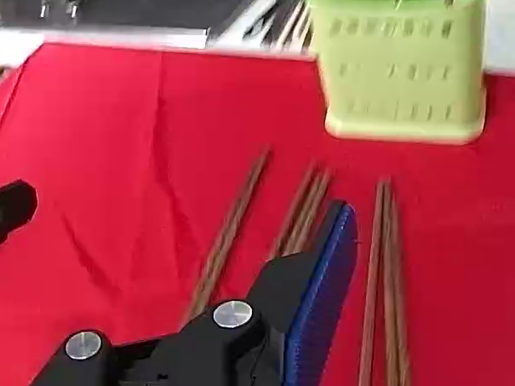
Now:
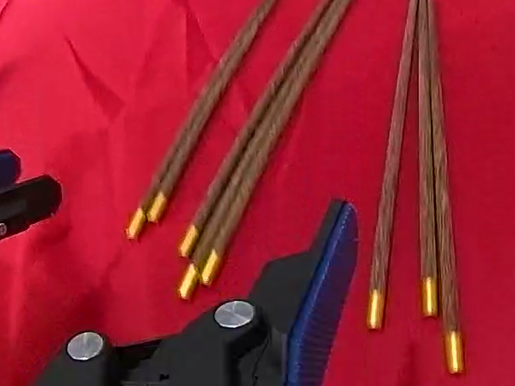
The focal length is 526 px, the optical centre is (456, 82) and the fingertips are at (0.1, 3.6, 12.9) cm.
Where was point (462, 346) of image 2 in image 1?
out of view
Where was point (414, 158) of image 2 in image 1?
[382, 378]
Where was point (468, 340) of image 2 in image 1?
out of view
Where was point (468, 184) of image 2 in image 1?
out of view
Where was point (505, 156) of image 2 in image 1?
[460, 370]
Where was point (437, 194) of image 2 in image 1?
out of view
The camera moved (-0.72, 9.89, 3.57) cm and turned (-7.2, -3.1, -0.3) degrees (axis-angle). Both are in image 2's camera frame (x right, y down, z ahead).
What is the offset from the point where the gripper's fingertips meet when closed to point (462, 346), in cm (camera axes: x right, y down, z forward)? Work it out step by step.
In image 1: out of view, so can't triangulate
Depth by eye ≈ 19.3 cm
Right of the camera ≈ 0.3 cm
Down from the camera ≈ 10.6 cm
From the fingertips = (right, down, depth) - fingertips = (0.3, 10.6, 19.3) - (0.1, 3.6, 12.9) = (0.2, 7.0, 6.4) cm
Between the fingers? no
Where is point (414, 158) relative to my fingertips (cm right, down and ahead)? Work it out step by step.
In image 1: (382, 378)
Lens distortion: too large to triangulate
Depth by eye ≈ 26.6 cm
Right of the camera = (x - centre x) * depth / focal length = (414 - 456) * 26.6 / 526 = -2.1 cm
Down from the camera = (y - centre y) * depth / focal length = (158 - 82) * 26.6 / 526 = 3.8 cm
From the fingertips = (right, down, depth) - fingertips = (-2.1, 3.8, 26.6) - (0.1, 3.6, 12.9) = (-2.2, 0.2, 13.7) cm
Between the fingers? no
